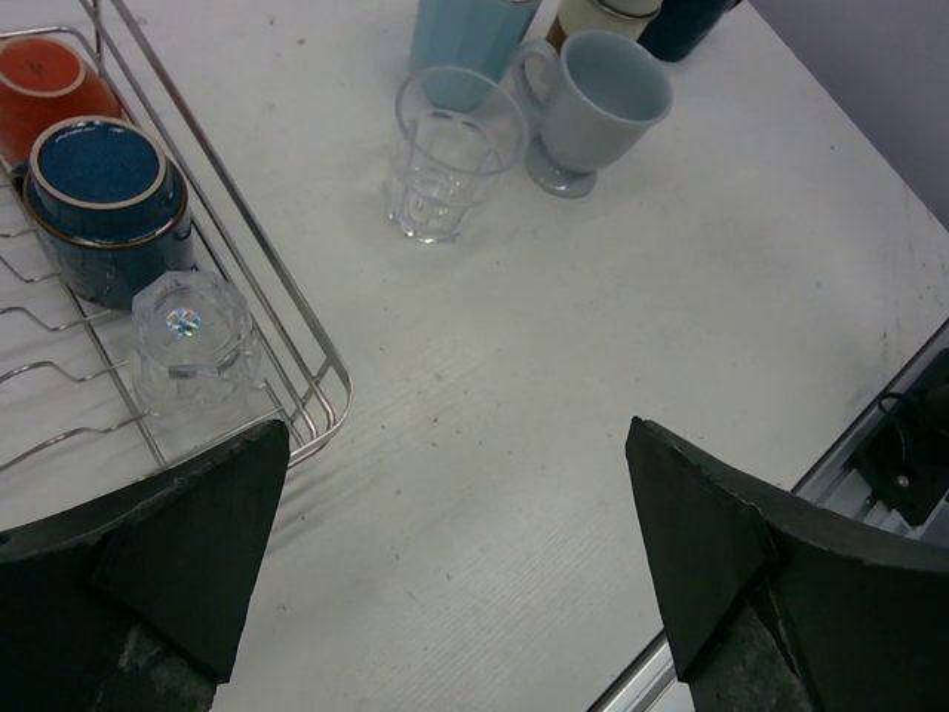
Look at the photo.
Q1. Using pixel coordinates with the origin at the top-left corner, does the orange mug at (48, 85) have a smaller x value than the grey-blue cup at (611, 92)?
A1. yes

Q2. Suppose you trimmed away the right half of the picture. Would most of the orange mug at (48, 85) remain?
A2. yes

Q3. Suppose the navy mug at (104, 192) is moved to where the grey-blue cup at (611, 92) now sits. Which way does it go in the image, right or left?
A3. right

Q4. Does reaching the orange mug at (48, 85) with the camera take a longer move than reaching the grey-blue cup at (611, 92)?
A4. no

